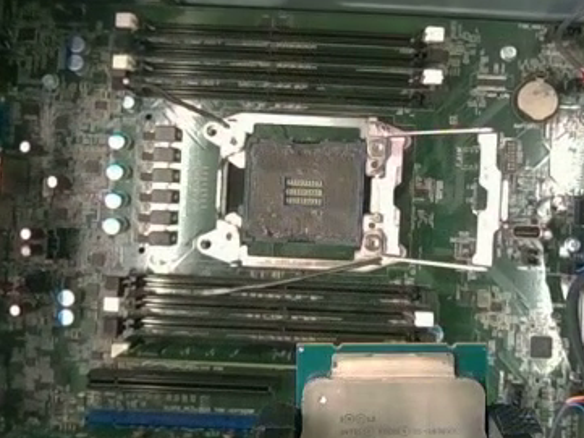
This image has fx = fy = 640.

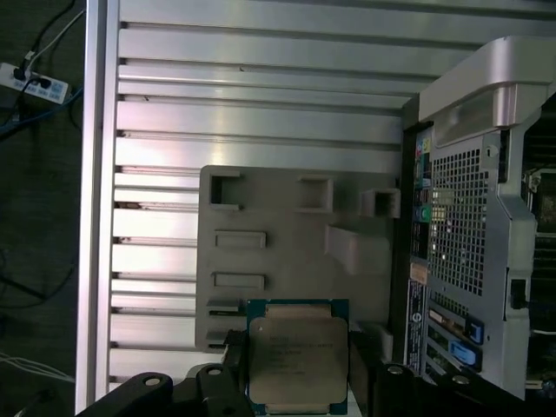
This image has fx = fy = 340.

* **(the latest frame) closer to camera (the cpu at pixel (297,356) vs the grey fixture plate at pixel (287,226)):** The cpu
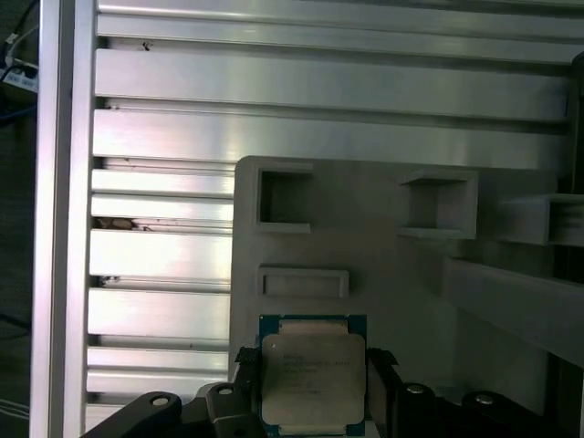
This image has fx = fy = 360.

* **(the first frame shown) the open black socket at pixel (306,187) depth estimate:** 31.8cm
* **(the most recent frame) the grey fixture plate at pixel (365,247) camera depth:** 23.7cm
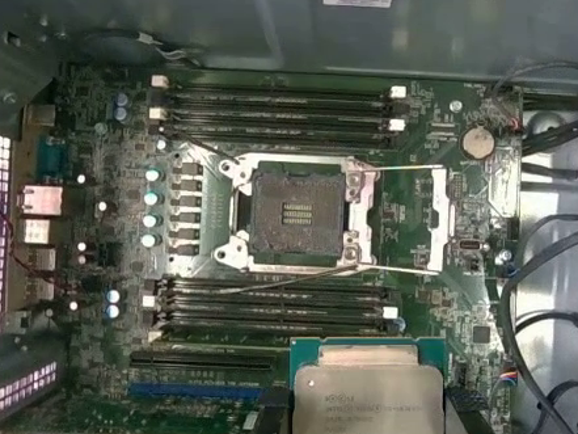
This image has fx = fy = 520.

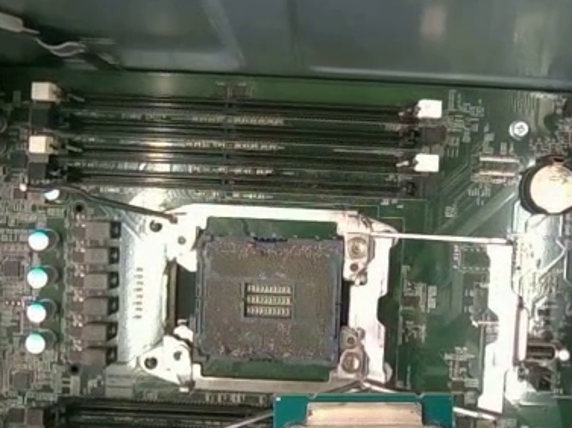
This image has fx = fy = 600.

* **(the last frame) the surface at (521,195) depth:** 24.2cm
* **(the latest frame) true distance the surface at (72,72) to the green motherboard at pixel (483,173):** 17.4cm
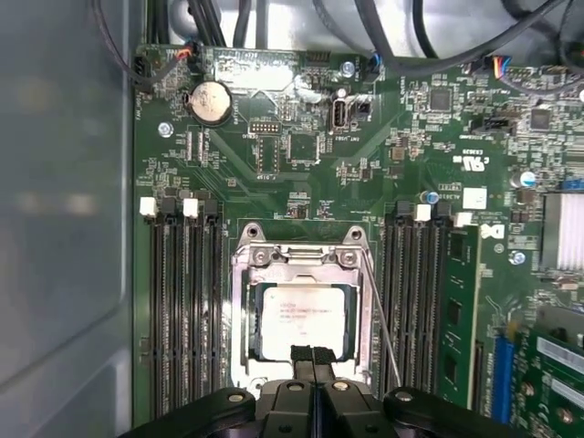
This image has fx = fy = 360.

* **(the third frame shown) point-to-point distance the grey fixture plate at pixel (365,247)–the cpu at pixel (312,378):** 11.3cm
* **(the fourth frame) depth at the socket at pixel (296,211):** 33.3cm
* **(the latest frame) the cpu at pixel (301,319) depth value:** 19.1cm
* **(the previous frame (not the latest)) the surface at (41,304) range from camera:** 24.6cm
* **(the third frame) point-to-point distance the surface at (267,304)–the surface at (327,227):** 6.4cm
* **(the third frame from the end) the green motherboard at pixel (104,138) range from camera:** 34.7cm
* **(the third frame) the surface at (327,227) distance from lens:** 23.6cm
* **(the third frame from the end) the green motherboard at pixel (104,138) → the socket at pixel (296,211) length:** 13.4cm
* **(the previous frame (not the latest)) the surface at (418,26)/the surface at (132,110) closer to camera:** The surface at (418,26)
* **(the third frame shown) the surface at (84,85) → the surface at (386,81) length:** 20.1cm
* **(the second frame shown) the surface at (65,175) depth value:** 116.7cm
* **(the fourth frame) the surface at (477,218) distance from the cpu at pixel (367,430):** 21.6cm
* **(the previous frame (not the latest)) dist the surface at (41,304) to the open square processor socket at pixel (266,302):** 9.0cm
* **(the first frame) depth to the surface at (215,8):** 32.3cm
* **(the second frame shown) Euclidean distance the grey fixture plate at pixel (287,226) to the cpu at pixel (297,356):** 24.1cm
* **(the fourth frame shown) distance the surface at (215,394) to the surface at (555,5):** 28.3cm
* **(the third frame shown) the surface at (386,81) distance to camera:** 24.1cm
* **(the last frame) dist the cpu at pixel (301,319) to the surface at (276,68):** 13.5cm
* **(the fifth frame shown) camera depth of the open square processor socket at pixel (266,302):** 24.6cm
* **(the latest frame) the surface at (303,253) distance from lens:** 19.2cm
